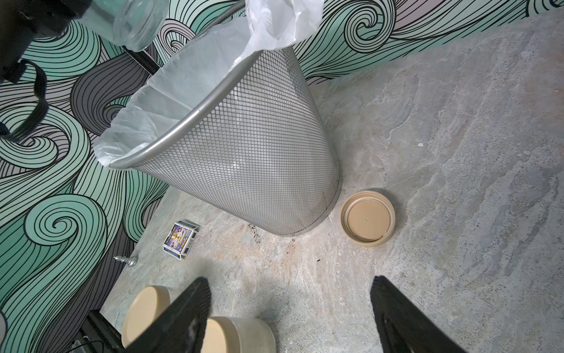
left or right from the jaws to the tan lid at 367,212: Right.
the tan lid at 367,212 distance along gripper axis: 208 millimetres.
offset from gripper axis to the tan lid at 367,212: Right by 131 millimetres; down by 112 millimetres.
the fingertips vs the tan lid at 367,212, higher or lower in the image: Lower.
